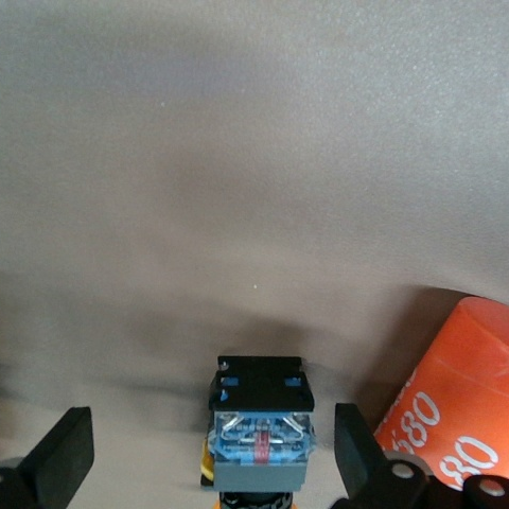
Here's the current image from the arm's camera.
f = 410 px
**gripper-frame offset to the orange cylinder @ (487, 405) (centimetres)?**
right 8.4 centimetres, then up 2.2 centimetres, then back 4.1 centimetres

